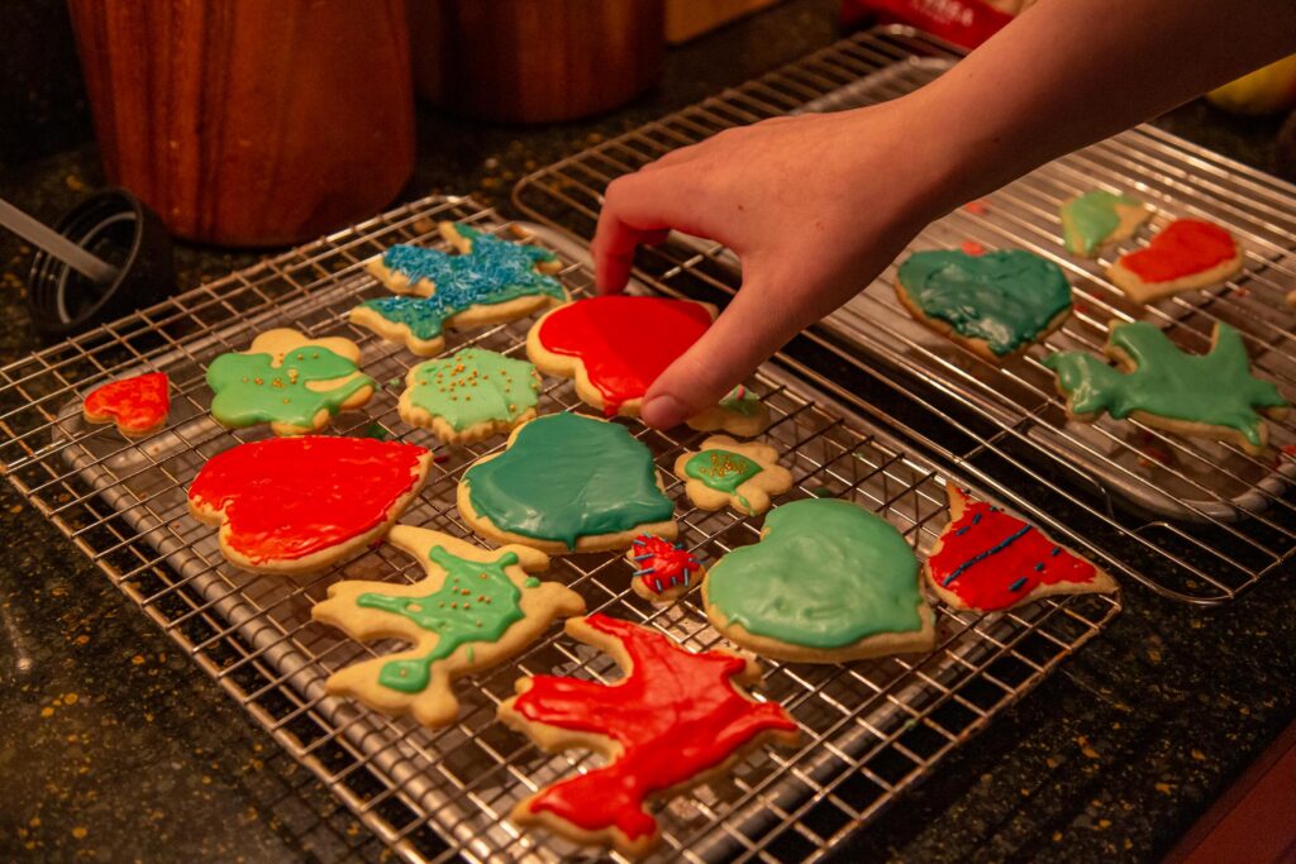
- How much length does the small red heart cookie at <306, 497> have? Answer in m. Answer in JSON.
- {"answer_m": 0.080}
